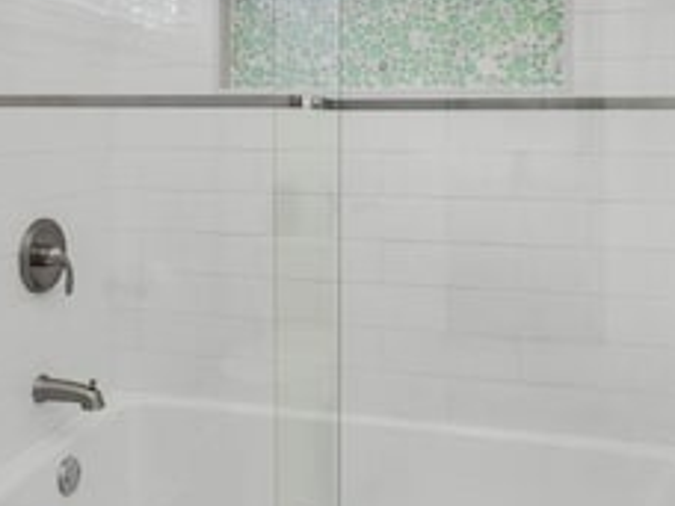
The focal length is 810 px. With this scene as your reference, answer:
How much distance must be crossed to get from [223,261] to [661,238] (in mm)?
964

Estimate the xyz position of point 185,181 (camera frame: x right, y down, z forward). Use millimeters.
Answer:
(-339, -163, 1761)

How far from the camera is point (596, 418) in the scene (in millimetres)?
1894

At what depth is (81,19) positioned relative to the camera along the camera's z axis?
171cm

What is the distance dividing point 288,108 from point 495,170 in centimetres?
59

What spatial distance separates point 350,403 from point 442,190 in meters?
0.56

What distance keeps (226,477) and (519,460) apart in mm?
703

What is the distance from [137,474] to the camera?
5.72ft

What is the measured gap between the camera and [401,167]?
1975 millimetres

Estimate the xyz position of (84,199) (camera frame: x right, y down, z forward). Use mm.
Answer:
(-583, -129, 1827)

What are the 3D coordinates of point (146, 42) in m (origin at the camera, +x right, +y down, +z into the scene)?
(-0.43, -0.47, 1.74)

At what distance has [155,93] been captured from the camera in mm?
1715

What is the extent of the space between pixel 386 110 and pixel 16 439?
111 cm

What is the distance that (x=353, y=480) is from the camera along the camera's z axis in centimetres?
178

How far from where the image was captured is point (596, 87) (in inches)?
71.5

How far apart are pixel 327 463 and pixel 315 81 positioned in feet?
2.50

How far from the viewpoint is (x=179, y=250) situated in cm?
184

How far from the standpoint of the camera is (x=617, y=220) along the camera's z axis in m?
1.84
